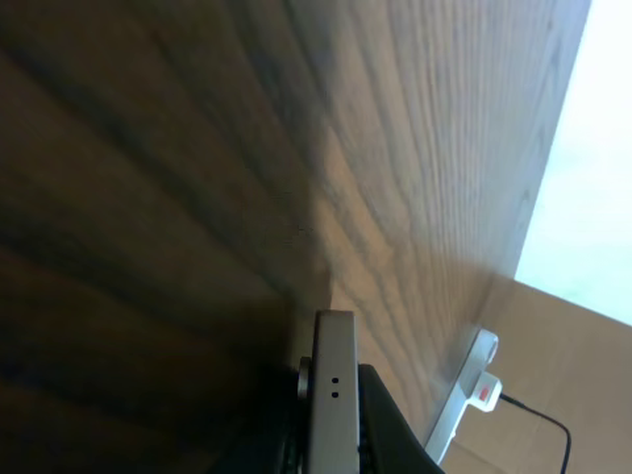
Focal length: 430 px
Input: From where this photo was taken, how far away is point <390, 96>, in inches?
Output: 3.6 inches
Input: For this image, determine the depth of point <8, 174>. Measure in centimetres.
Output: 3.6 centimetres
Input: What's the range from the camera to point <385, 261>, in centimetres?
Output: 13.0 centimetres
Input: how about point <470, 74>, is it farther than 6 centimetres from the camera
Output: yes
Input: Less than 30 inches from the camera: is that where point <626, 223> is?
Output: yes
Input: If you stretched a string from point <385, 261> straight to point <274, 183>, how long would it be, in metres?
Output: 0.070 metres
